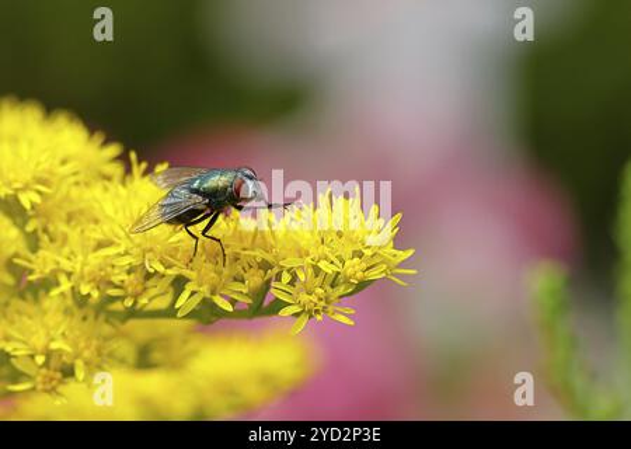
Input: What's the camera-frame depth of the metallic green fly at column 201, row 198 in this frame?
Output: 12.9 cm or so.
